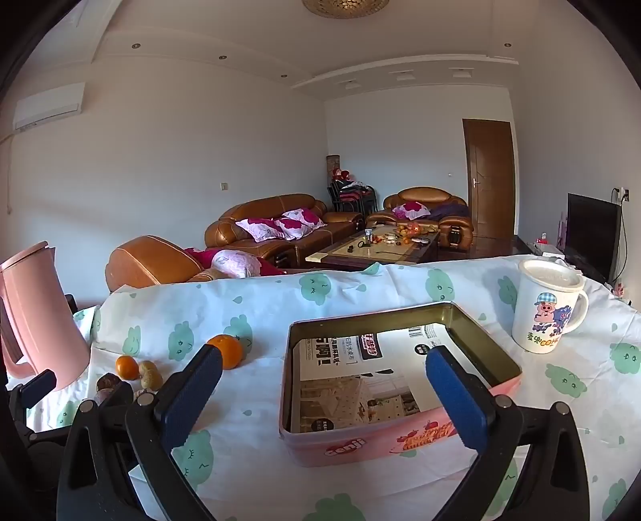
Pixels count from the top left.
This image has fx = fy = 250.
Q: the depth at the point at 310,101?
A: 377.1 cm
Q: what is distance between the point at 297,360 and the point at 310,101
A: 487.2 cm
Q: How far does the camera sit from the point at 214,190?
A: 255.6 cm
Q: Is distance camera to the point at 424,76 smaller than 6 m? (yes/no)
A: yes
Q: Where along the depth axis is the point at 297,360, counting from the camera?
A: 26.7 cm
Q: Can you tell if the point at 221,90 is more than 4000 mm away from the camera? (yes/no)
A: no
